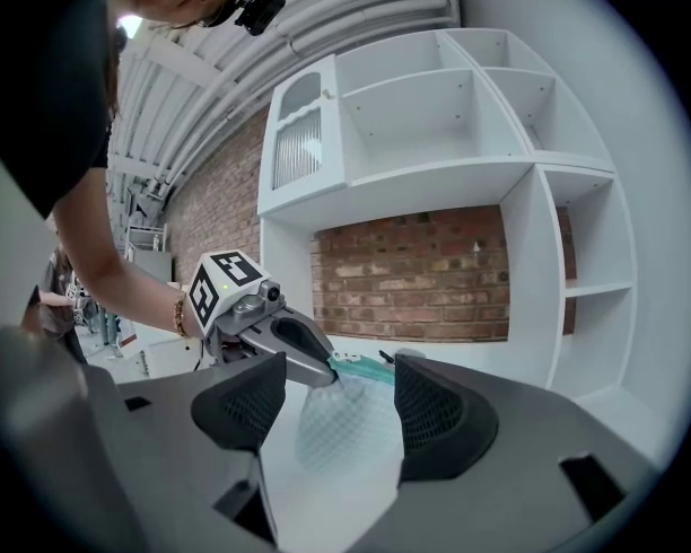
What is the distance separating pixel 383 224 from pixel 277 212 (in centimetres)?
38.9

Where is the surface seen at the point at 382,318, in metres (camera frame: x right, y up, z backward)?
(0.142, -0.164, -0.642)

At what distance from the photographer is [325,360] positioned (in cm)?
16.2

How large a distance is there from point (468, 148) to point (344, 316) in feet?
2.592

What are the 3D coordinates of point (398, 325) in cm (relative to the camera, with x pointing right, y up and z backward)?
(19.9, -18.6, -61.7)

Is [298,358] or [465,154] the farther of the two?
[465,154]

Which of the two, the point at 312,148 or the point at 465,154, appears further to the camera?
the point at 465,154

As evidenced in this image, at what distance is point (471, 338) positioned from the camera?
50.7 cm

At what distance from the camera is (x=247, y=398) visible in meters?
0.057

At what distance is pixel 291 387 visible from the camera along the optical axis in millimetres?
423

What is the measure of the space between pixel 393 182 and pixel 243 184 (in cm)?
117.1

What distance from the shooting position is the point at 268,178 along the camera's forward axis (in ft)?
1.472

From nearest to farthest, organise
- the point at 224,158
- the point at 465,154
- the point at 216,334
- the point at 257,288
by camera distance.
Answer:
the point at 216,334
the point at 257,288
the point at 465,154
the point at 224,158

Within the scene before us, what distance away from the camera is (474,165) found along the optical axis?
0.251 metres

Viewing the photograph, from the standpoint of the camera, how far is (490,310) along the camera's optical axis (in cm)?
48.3

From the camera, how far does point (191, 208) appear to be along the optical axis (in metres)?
1.505

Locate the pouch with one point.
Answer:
[341,423]

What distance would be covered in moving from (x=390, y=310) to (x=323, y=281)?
31.1 cm
